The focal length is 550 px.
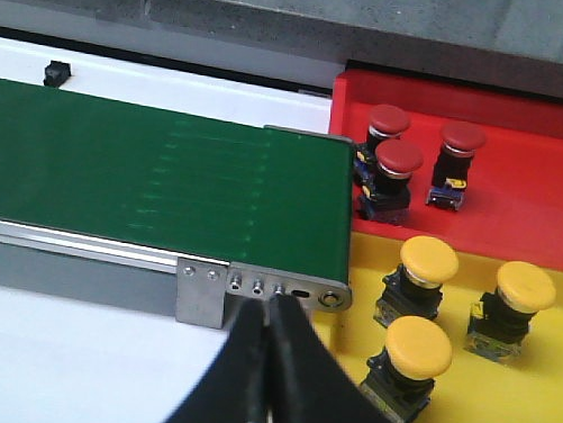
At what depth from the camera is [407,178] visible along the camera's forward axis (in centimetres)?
44.5

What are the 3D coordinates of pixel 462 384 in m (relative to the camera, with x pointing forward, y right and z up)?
(0.390, 0.123, -0.118)

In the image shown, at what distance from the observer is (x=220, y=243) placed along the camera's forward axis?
14.21 inches

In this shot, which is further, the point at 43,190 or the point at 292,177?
the point at 292,177

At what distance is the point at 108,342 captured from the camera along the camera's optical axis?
37.8 centimetres

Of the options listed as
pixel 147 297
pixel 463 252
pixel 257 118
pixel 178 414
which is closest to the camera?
pixel 178 414

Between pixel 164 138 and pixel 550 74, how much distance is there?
15.62 inches

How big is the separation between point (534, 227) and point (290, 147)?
242 mm

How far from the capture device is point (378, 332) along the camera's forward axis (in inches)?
16.20

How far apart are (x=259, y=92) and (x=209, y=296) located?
317 millimetres

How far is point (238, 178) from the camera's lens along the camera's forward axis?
40.8 cm

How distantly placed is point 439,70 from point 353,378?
34.8 centimetres

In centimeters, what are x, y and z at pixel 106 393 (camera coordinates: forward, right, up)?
(35.3, -11.1, -11.4)

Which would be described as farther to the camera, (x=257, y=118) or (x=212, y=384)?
(x=257, y=118)

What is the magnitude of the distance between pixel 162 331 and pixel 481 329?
222 mm

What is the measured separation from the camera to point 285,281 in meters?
0.351

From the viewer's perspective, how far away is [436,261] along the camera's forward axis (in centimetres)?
36.4

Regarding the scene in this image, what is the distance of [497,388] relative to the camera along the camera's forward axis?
39.1 cm

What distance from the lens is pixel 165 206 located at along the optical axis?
378mm

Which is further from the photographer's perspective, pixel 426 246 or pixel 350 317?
pixel 350 317

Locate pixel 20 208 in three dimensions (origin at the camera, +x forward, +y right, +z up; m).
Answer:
(0.359, -0.170, 0.002)

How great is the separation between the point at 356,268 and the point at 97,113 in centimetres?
24.4

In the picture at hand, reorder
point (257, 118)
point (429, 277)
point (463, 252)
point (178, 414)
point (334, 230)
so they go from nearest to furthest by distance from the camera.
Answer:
point (178, 414)
point (429, 277)
point (334, 230)
point (463, 252)
point (257, 118)
